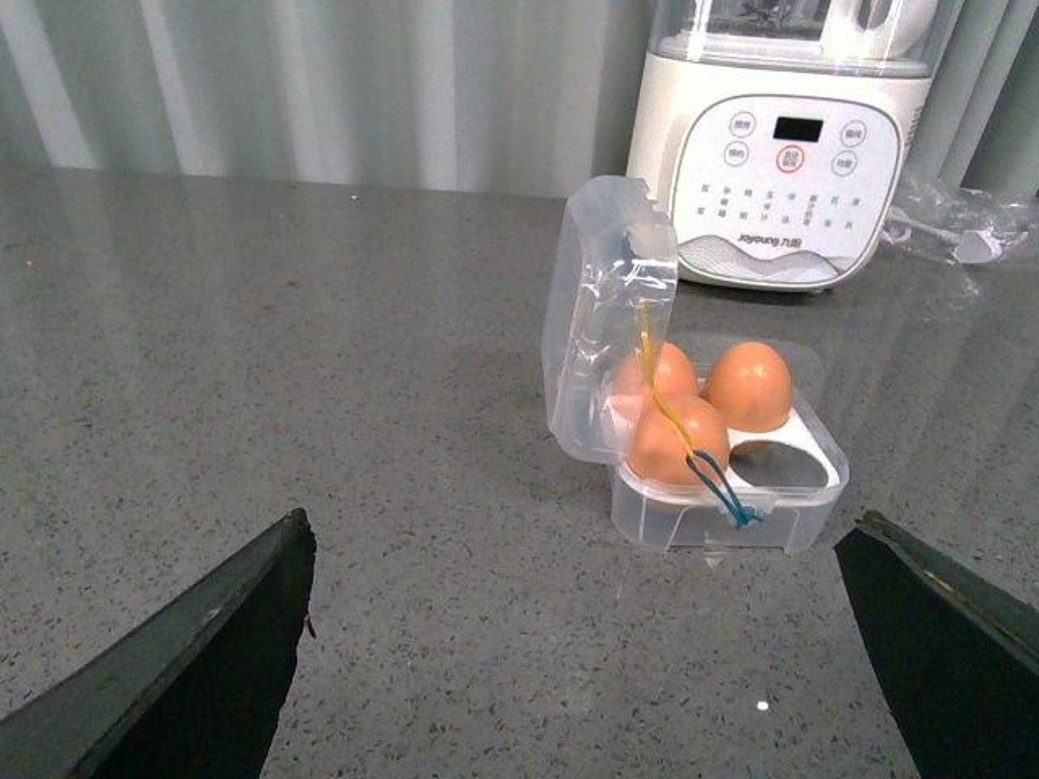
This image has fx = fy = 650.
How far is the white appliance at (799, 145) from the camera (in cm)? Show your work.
Physical size ~ 19.4 cm
Edges: (632, 145), (908, 145)
Size in pixels = 908 - 632 = 276 px
Distance = focal length * physical size / size in pixels = 650 * 19.4 / 276 = 45.7 cm
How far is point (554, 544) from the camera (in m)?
0.277
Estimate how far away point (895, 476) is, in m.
0.336
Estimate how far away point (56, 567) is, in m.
0.254
